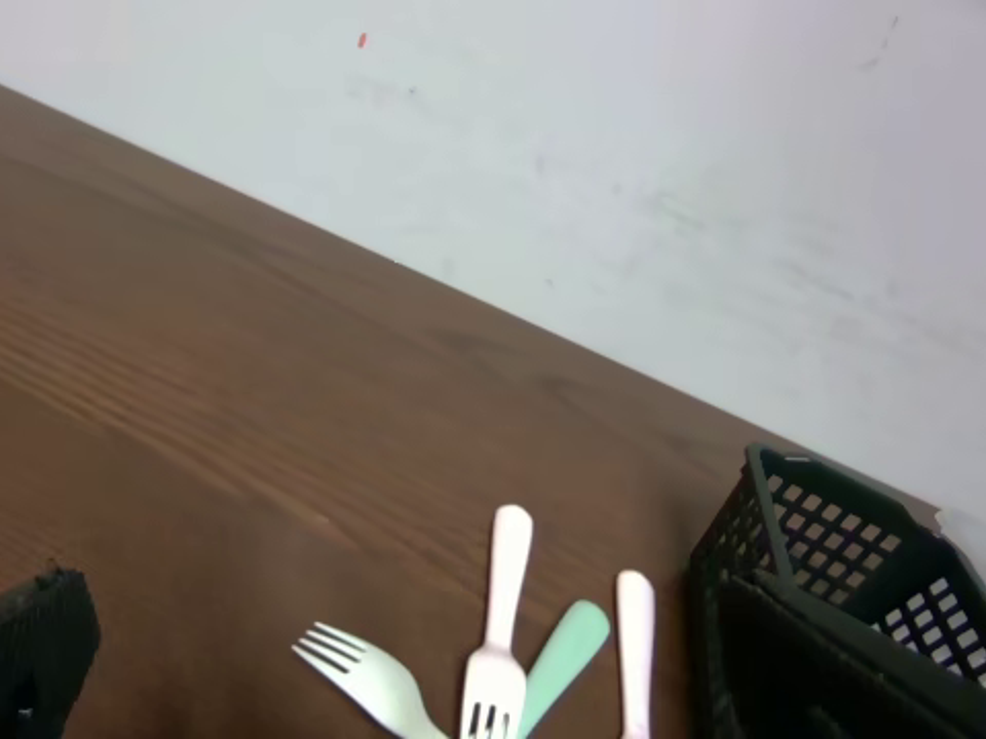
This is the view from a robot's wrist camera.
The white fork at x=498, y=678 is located 0.235m from the end effector's fingertips.
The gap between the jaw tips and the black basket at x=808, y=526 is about 0.373m.
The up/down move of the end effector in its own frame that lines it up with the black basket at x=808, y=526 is 0.175m down.
